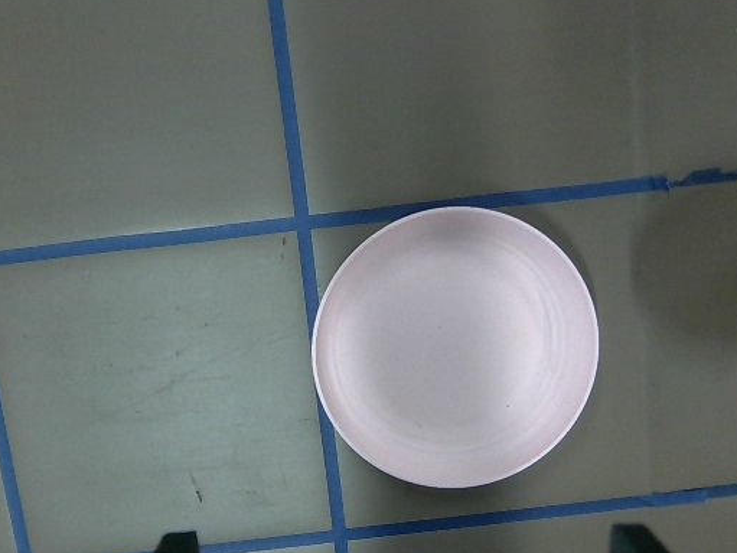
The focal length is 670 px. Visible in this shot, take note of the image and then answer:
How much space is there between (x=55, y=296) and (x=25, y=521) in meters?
0.18

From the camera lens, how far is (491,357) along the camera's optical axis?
1.608 feet

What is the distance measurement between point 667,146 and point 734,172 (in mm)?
53

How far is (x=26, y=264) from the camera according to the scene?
470 millimetres

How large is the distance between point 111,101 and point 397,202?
0.21 metres

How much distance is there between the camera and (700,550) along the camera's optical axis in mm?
522

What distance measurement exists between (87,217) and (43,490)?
0.21 metres

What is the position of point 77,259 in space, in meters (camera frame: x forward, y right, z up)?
(0.471, -0.208, 0.012)

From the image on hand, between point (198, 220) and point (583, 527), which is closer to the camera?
point (198, 220)

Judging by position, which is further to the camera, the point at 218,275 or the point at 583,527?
the point at 583,527

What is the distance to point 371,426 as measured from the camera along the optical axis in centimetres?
48.7

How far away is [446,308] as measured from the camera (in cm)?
48.4

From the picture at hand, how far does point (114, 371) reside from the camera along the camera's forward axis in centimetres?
48.3

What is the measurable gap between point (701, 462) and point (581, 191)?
23.0cm

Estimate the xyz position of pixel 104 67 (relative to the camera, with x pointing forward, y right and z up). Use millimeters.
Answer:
(456, -180, 143)

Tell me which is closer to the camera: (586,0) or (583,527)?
(586,0)

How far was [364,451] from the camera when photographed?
1.554ft

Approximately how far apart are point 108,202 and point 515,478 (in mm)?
362

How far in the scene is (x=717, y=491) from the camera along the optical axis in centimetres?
51.5

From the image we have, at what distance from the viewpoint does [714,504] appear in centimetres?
51.7

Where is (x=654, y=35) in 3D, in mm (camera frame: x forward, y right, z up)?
(469, 196, 165)
